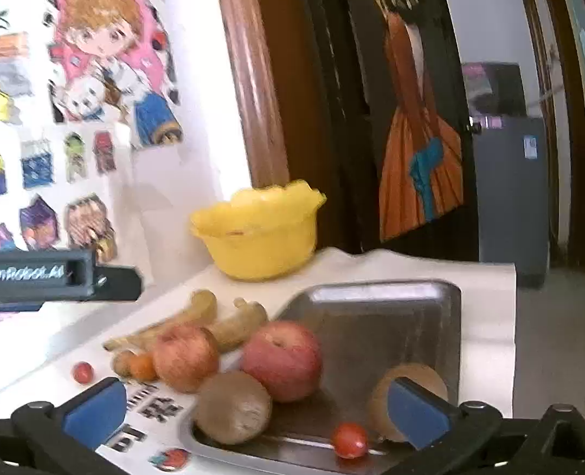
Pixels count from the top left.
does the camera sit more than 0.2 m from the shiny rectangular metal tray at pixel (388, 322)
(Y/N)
Y

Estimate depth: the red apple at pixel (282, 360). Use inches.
11.9 in

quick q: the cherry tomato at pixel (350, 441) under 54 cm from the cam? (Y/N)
Y

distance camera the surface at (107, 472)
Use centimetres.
5.5 cm

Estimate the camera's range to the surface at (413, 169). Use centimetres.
112.6 cm

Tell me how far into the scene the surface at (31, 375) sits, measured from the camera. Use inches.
15.5 in

